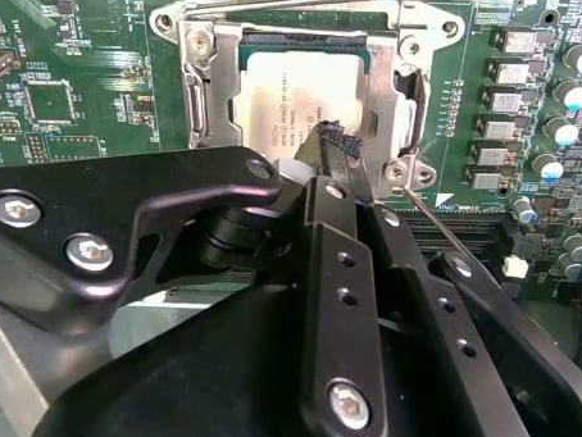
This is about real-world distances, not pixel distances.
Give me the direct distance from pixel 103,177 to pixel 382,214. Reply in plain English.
That's roughly 6.9 cm.

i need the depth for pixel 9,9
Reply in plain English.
Looks like 16.3 cm.

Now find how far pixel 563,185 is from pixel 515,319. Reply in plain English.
The distance is about 10.9 cm.

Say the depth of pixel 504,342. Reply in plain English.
Depth: 10.5 cm.

